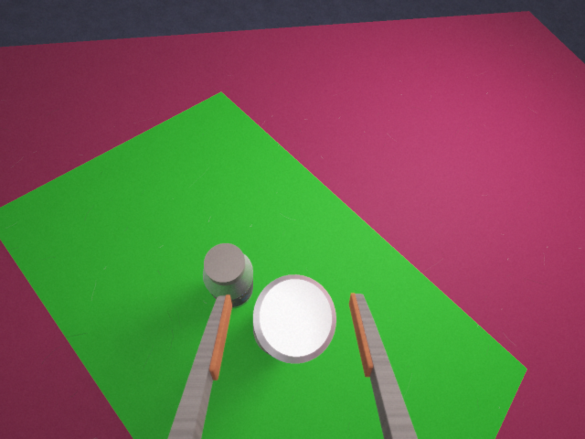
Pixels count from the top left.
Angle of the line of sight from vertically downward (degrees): 26°
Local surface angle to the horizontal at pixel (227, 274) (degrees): 0°
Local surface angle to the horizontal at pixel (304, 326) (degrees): 0°
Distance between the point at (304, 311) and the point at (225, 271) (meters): 0.07 m
